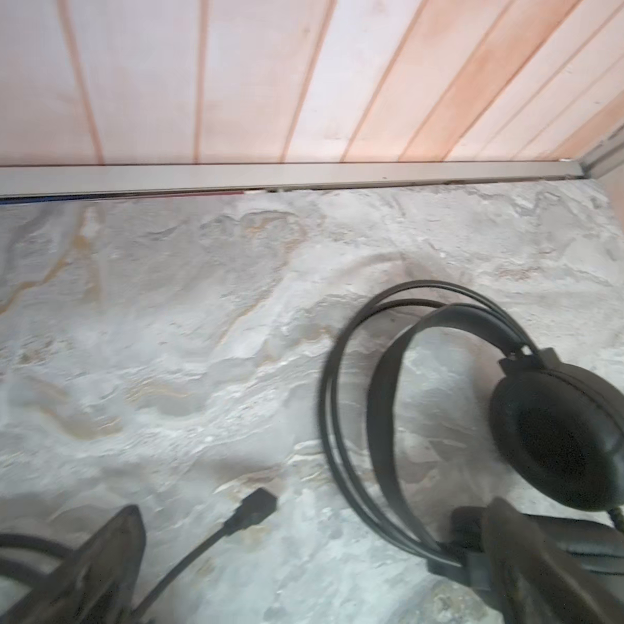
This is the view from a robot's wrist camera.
Q1. Would packing the smooth-cupped headphones at pixel (570, 432) away shrink the tally of items left of the gripper in the camera's view?
A1. no

Q2. To widen the gap between the smooth-cupped headphones at pixel (570, 432) and the wide strap at pixel (466, 317) by moving only the smooth-cupped headphones at pixel (570, 432), should it be shoved left or right in the image?
A2. right

Q3. Sweeping your gaze up the frame from its lower edge, which would you notice first, the smooth-cupped headphones at pixel (570, 432) or the wide strap at pixel (466, 317)?
A3. the smooth-cupped headphones

